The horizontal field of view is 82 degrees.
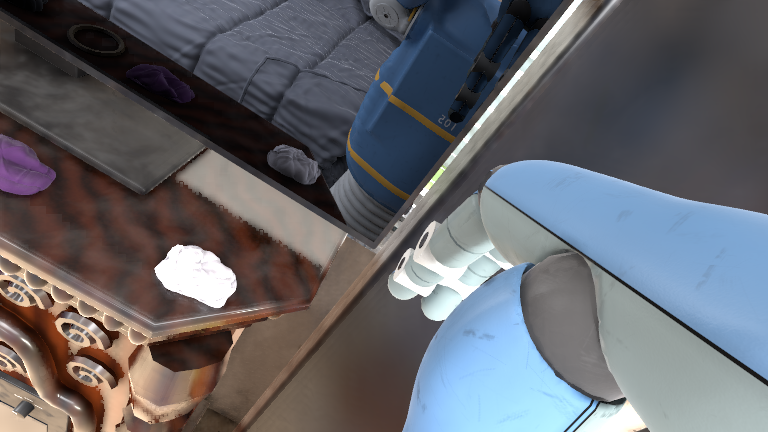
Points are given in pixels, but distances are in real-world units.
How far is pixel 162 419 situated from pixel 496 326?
673 mm

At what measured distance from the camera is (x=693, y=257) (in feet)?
0.276

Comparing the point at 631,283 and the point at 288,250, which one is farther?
the point at 288,250

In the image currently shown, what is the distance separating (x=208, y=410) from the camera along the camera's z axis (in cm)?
148.9

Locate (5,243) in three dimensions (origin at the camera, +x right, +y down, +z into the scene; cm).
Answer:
(-33.1, 2.4, 38.5)

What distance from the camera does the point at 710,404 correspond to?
7.1 centimetres

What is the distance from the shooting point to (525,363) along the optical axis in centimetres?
10.7

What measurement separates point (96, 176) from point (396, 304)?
1.196 feet

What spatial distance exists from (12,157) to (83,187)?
6.3 cm

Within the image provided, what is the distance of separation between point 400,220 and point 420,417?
730 millimetres

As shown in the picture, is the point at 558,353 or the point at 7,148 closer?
the point at 558,353

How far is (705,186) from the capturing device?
1.114ft

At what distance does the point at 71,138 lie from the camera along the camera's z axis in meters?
0.471

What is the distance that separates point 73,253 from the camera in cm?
40.6

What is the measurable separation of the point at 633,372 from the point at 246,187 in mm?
535

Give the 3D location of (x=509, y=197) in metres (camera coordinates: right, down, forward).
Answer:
(0.046, -0.007, 0.161)

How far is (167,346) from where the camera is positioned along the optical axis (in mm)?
530

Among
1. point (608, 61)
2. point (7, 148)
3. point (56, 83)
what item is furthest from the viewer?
point (56, 83)

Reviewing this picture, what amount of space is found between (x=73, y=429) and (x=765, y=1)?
1.077 metres

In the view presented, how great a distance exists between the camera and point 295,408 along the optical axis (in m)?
0.759

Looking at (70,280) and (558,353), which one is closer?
(558,353)

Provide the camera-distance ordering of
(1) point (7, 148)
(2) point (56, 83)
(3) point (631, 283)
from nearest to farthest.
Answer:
(3) point (631, 283)
(1) point (7, 148)
(2) point (56, 83)

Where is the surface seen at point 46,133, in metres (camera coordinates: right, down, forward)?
(-0.354, -0.087, 0.462)
